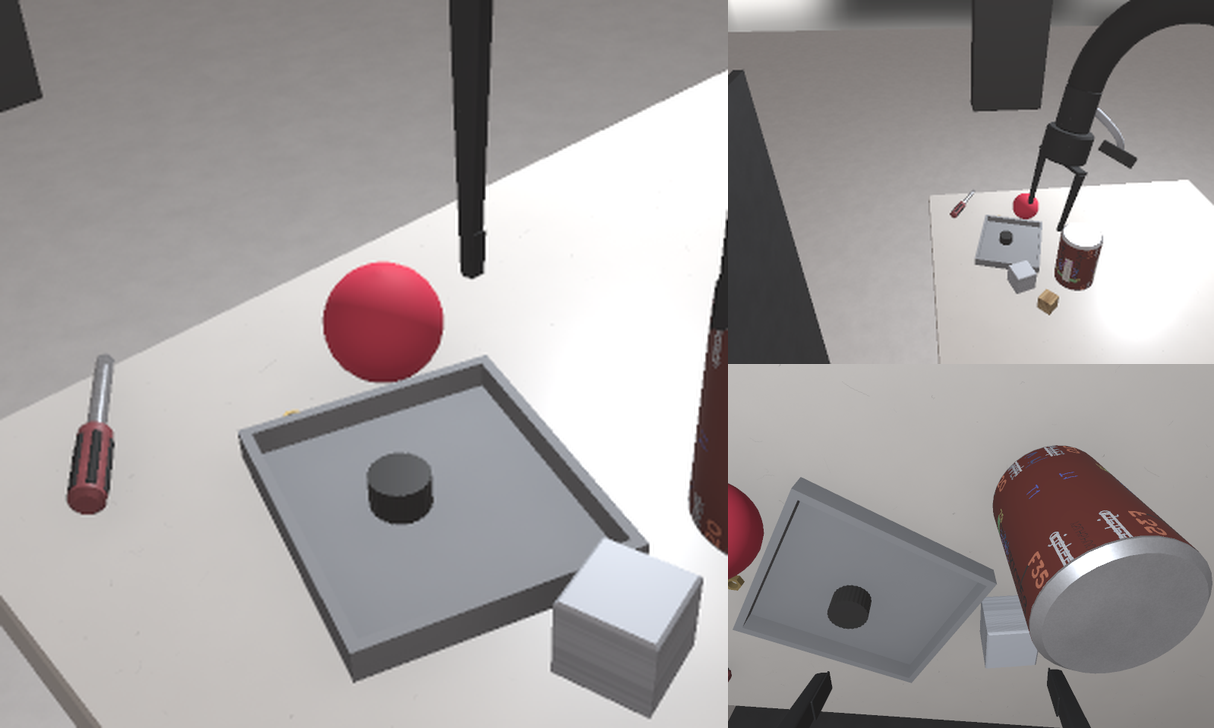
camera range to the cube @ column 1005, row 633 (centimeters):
23.9
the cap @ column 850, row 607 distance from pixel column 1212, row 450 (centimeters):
25.9
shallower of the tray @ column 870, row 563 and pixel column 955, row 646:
tray @ column 870, row 563
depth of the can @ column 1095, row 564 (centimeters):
11.9
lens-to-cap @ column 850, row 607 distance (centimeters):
23.7
